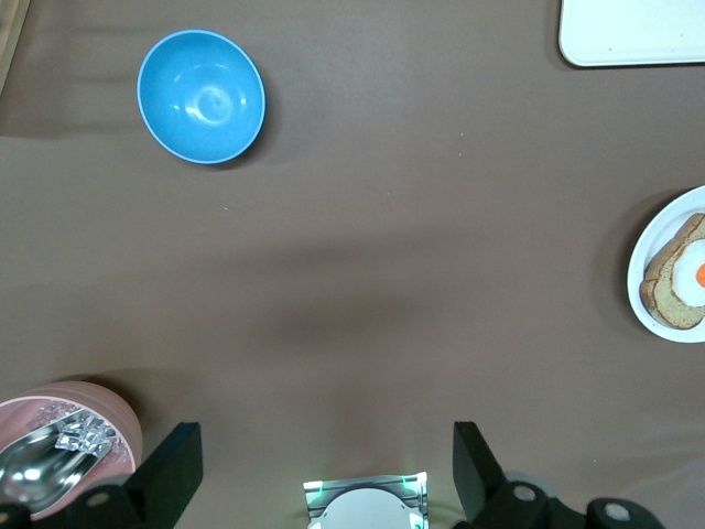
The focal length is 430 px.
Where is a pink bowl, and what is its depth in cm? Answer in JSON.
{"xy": [18, 412], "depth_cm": 56.6}
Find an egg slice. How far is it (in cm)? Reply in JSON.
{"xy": [689, 269], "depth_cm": 56.1}
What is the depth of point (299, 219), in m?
0.55
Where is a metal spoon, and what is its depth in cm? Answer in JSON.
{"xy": [40, 471], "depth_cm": 56.8}
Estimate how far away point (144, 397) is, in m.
0.61
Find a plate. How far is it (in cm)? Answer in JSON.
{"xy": [666, 223], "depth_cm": 56.0}
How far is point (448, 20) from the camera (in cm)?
49.6
